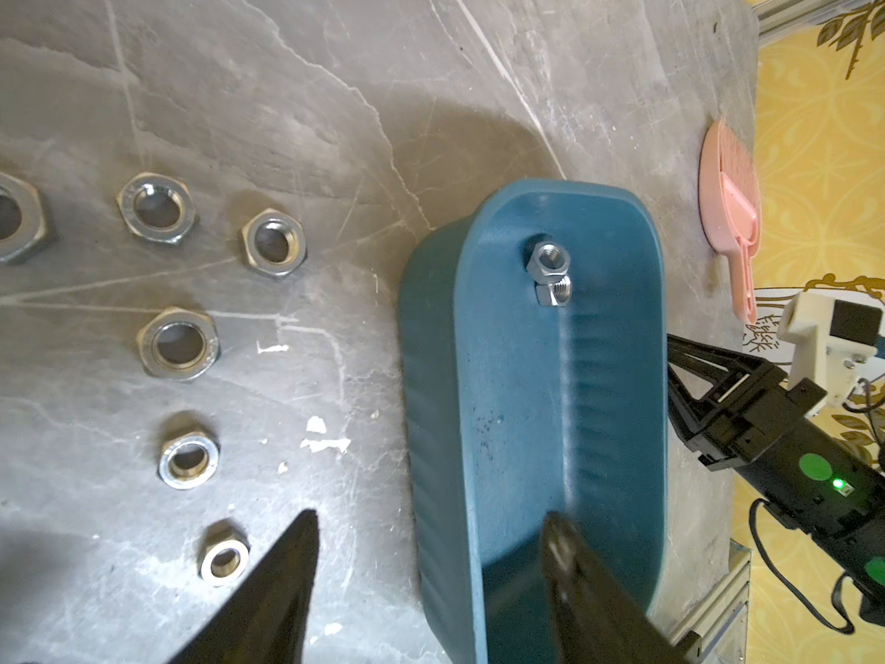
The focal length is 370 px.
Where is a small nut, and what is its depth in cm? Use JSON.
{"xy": [157, 208], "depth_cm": 13.5}
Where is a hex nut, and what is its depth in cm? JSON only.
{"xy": [548, 264], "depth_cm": 24.2}
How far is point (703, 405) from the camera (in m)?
0.272
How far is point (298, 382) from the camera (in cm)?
16.7
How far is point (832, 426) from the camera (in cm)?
50.2
